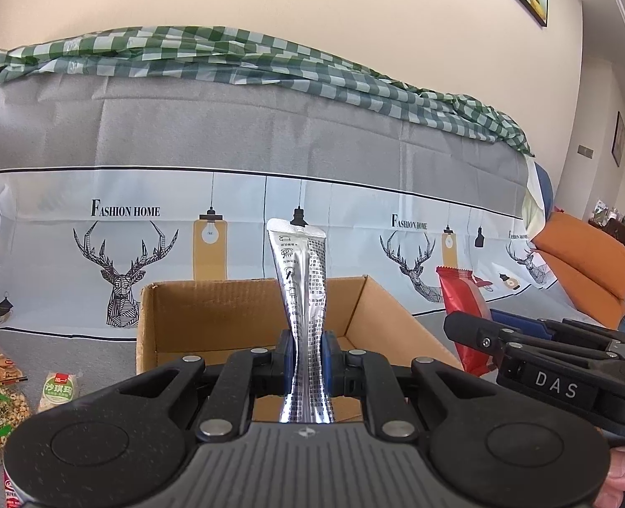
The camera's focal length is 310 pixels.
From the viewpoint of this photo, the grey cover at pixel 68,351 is 299 millimetres away.
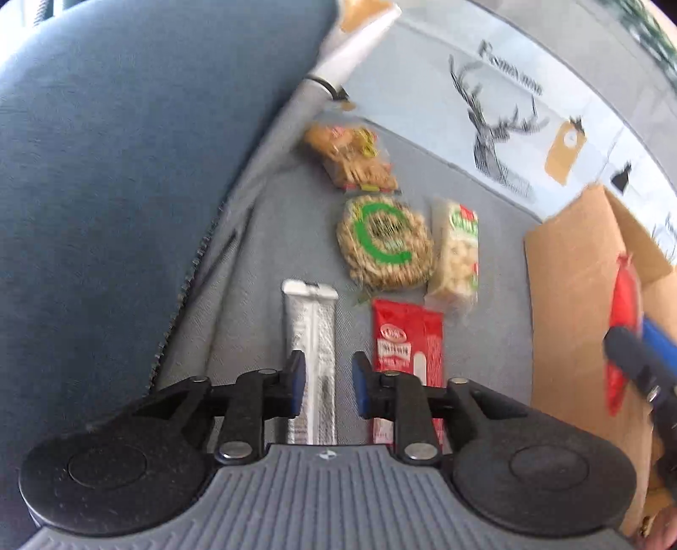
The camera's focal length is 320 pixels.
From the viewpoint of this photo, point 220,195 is 172 millimetres away.
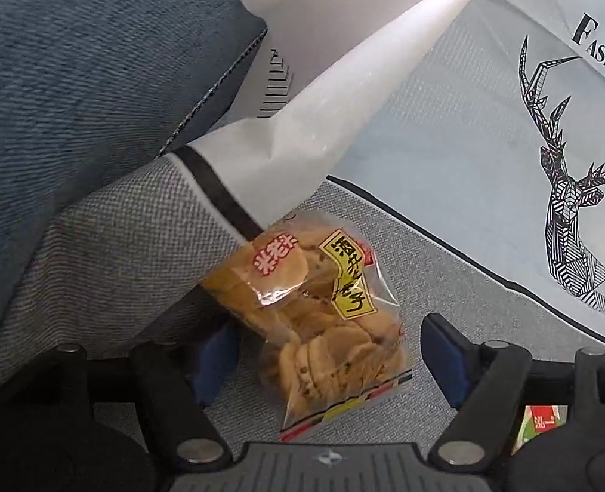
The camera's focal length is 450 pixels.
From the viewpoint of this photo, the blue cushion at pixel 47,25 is 61 millimetres away.
